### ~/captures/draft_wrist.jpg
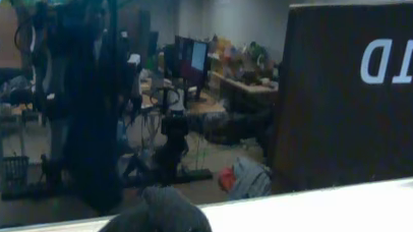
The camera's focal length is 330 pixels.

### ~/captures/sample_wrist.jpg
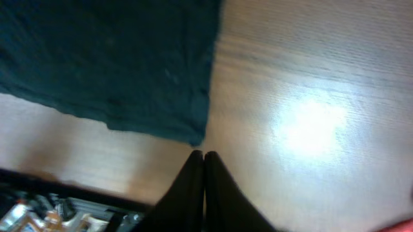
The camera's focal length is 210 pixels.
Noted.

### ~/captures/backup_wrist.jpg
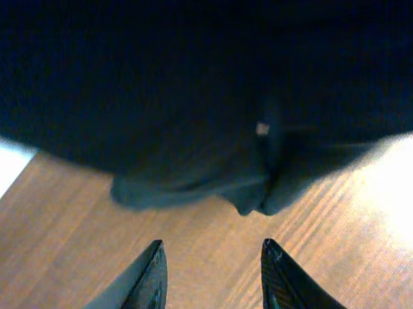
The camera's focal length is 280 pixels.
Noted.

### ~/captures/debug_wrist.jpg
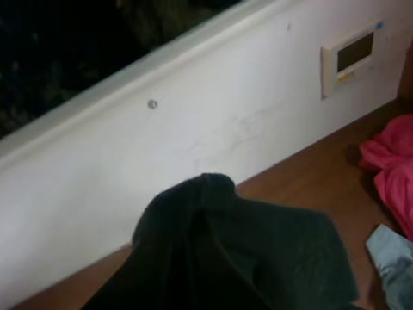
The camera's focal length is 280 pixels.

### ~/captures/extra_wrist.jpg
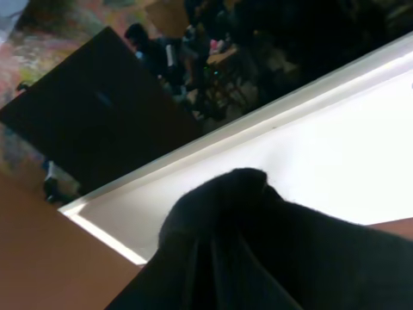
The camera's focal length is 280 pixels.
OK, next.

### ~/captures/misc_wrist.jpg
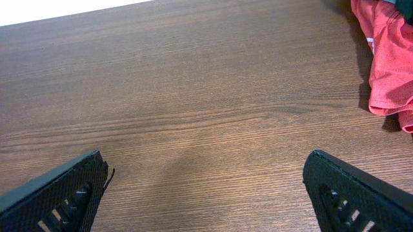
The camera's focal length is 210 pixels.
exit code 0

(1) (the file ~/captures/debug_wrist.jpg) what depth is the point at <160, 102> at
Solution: 0.501m
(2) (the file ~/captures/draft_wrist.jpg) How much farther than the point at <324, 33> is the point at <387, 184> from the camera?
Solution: 0.149m
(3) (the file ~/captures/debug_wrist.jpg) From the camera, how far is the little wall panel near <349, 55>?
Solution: 0.615m
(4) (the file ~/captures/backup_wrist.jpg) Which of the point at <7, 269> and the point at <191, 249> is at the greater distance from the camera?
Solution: The point at <7, 269>
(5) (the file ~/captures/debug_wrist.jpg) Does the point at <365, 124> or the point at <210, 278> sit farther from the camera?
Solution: The point at <365, 124>
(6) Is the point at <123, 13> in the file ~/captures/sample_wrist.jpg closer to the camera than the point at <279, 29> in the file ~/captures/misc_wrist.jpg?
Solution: Yes
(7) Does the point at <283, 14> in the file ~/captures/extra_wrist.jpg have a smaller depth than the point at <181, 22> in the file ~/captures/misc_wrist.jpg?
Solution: No
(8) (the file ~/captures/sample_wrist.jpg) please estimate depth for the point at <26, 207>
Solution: 0.462m
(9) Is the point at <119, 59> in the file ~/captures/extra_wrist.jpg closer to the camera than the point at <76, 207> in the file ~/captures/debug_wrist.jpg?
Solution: No
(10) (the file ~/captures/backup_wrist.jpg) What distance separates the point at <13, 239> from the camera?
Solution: 0.448m
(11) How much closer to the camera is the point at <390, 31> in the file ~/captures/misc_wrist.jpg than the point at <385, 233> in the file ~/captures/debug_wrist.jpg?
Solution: 0.253m
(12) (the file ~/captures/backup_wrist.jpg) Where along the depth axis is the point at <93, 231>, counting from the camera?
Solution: 0.417m
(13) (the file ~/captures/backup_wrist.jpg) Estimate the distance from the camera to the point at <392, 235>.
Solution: 0.320m
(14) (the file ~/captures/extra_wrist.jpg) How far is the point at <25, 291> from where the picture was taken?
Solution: 0.806m
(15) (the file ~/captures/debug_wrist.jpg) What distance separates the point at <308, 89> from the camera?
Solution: 0.631m
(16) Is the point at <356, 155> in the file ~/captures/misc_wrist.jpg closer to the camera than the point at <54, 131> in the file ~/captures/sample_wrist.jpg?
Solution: Yes
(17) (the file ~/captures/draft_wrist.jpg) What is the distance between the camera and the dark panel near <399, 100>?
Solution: 0.696m
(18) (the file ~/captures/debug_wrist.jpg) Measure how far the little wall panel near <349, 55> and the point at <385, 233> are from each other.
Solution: 0.363m
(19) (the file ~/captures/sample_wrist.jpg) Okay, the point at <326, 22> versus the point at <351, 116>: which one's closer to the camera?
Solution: The point at <326, 22>
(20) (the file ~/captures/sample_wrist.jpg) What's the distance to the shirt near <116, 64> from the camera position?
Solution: 0.232m
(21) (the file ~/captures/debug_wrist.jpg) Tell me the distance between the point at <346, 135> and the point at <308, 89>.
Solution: 0.196m
